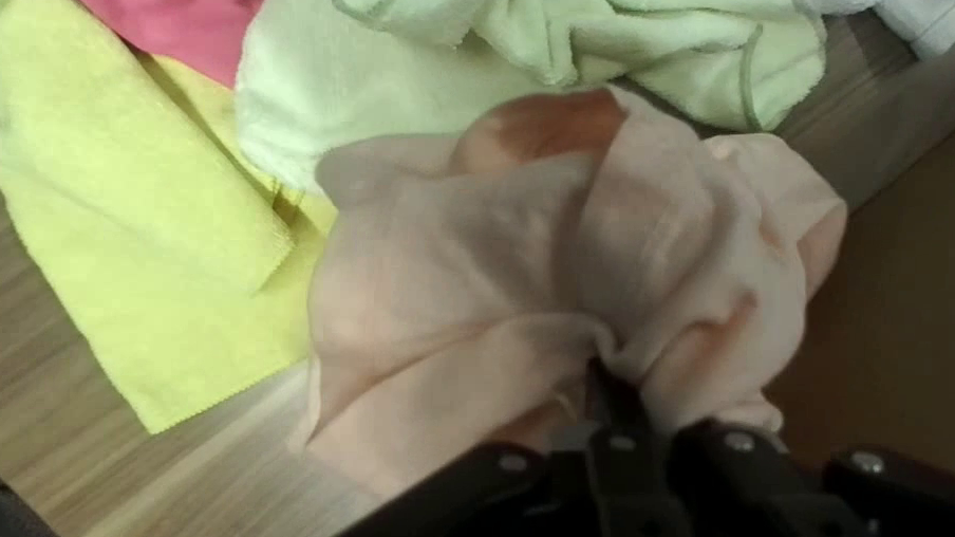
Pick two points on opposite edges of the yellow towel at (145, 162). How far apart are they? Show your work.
Real size ~ 12.2 cm
Opposite edges: (22, 241), (232, 107)
Size in pixels = sqrt((232 - 22)**2 + (241 - 107)**2) = 249 px
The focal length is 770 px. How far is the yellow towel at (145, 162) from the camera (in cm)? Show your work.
Depth = focal length * real size / size in pixels = 770 * 12.2 / 249 = 37.7 cm
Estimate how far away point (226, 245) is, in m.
0.35
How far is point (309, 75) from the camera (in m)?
0.35
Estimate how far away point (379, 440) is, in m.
0.17
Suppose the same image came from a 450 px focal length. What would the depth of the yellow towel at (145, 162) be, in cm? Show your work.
Depth = focal length * real size / size in pixels = 450 * 12.2 / 249 = 22.0 cm
